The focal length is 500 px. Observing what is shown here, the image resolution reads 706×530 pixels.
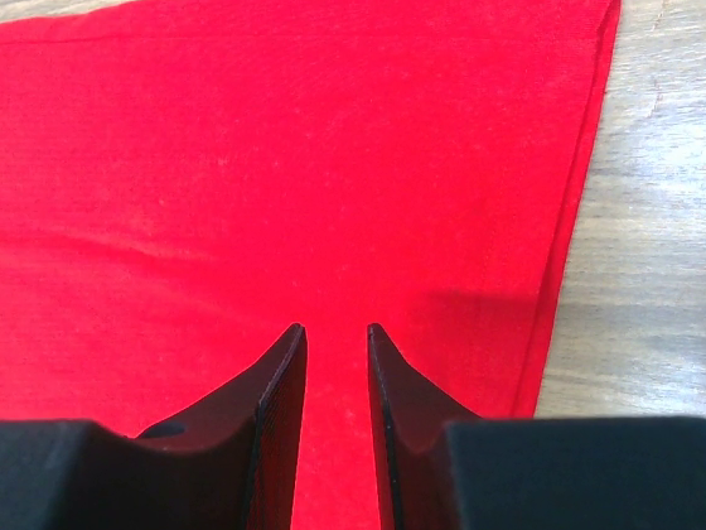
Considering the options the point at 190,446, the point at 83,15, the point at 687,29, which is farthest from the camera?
the point at 83,15

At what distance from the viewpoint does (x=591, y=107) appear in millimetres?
161

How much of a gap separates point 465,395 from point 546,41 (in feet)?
0.427

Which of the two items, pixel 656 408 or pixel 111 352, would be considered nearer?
pixel 656 408

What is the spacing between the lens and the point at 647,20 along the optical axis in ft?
0.498

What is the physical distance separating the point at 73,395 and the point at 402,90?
0.828 feet

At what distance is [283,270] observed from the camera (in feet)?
0.715

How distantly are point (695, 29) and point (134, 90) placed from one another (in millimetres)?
227

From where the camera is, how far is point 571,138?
16.5 centimetres

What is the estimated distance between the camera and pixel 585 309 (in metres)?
0.172

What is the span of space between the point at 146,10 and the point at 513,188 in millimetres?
185

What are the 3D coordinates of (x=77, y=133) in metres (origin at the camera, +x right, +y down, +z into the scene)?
(-0.143, -0.069, 0.256)

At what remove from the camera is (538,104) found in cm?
16.7

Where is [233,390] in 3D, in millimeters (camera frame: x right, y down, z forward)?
(-23, 24, 94)

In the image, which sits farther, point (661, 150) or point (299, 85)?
point (299, 85)

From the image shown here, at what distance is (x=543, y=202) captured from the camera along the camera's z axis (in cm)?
17.2

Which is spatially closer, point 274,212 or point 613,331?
point 613,331

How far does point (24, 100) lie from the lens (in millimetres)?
268

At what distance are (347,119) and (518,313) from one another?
0.099 meters

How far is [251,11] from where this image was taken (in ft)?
0.676

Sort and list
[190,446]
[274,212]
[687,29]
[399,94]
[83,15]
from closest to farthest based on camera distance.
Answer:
[190,446]
[687,29]
[399,94]
[274,212]
[83,15]

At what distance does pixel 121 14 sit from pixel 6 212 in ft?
0.455

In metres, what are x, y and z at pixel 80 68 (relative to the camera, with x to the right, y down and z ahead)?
(-0.138, -0.099, 0.249)
